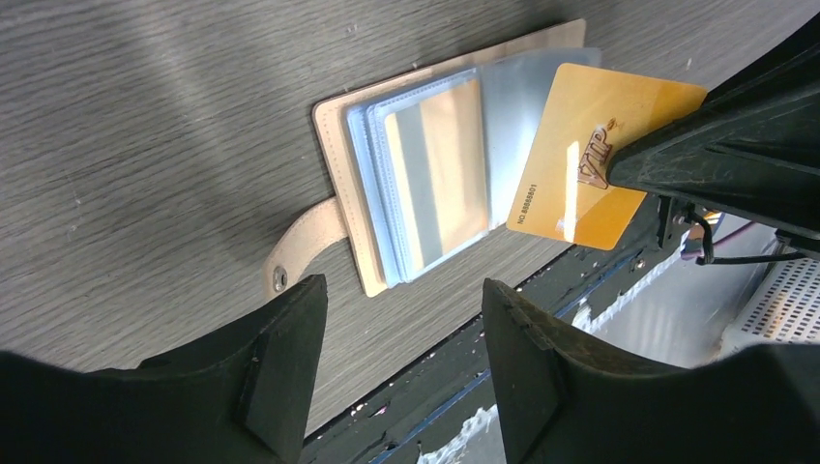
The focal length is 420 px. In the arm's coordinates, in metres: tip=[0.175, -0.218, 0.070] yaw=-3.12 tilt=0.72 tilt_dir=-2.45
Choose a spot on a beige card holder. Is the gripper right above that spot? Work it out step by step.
Beige card holder: pixel (336, 219)
Where the gripper would land: (332, 228)
Gap right in the image: about 0.003 m
Gap up in the image: about 0.003 m
Image right, in the arm's axes = (cos(yaw), sin(yaw)) = (cos(-3.12), sin(-3.12)) = (-1.000, -0.022)
Image up, in the arm's axes = (-sin(yaw), cos(yaw)) = (0.022, -1.000)
Move = gap right * image right + gap up * image up = 0.003 * (-1.000, -0.022) + 0.003 * (0.022, -1.000) = (-0.003, -0.003) m
New position = tip + move = (0.175, -0.218) + (-0.003, -0.003) = (0.172, -0.221) m
Length of the move = sqrt((-0.003)^2 + (-0.003)^2) = 0.004 m
Lined up (within 0.02 m)? 0.004 < 0.02, so yes
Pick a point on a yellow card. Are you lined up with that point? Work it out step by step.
Yellow card: pixel (607, 105)
Where the gripper would land: (332, 228)
Gap right in the image: about 0.090 m
Gap up in the image: about 0.055 m
Image right, in the arm's axes = (cos(yaw), sin(yaw)) = (cos(-3.12), sin(-3.12)) = (-1.000, -0.022)
Image up, in the arm's axes = (-sin(yaw), cos(yaw)) = (0.022, -1.000)
Move = gap right * image right + gap up * image up = 0.090 * (-1.000, -0.022) + 0.055 * (0.022, -1.000) = (-0.089, -0.057) m
New position = tip + move = (0.175, -0.218) + (-0.089, -0.057) = (0.086, -0.275) m
Length of the move = sqrt((-0.089)^2 + (-0.057)^2) = 0.106 m
Lined up (within 0.02 m)? 0.106 >= 0.02, so no
